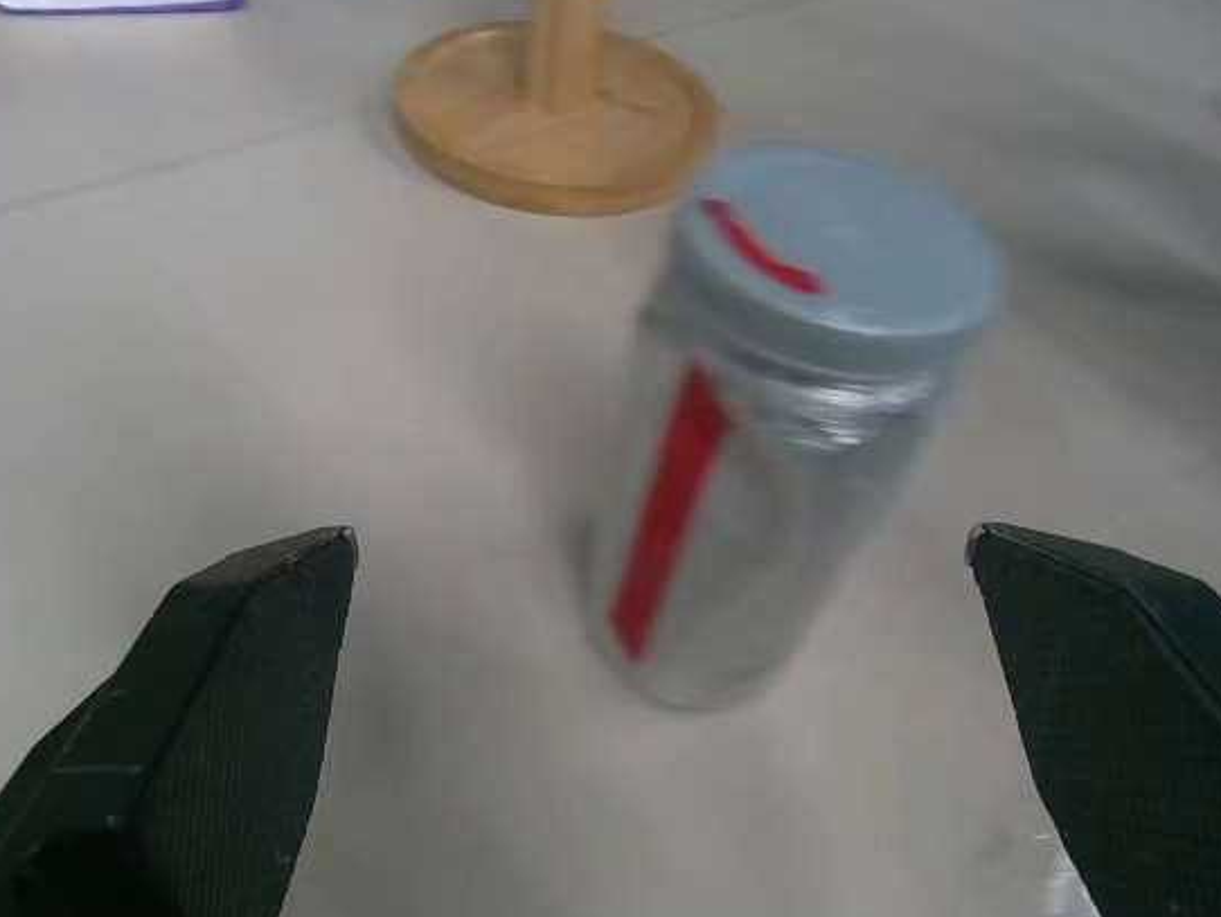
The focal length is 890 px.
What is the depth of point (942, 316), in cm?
12.6
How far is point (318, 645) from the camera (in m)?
0.09
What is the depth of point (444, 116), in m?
0.33
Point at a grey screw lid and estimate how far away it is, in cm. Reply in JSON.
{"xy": [823, 260], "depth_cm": 12.7}
